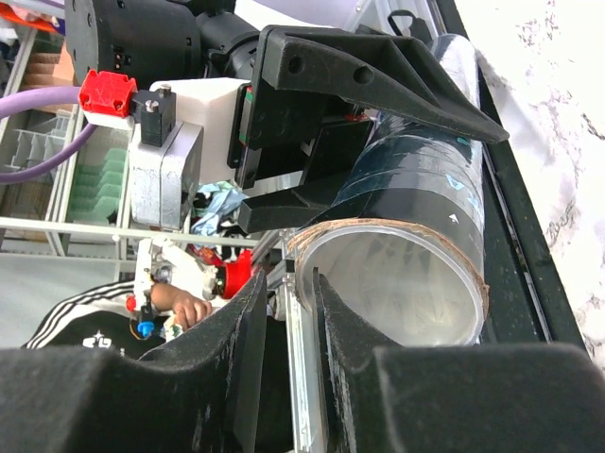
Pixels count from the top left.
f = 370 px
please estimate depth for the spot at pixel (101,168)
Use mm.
roughly 2094 mm
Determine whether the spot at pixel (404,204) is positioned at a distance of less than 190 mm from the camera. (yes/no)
yes
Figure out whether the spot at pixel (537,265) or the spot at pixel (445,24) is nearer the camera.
the spot at pixel (537,265)
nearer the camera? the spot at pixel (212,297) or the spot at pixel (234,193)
the spot at pixel (212,297)
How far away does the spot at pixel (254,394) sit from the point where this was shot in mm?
roughly 116 mm
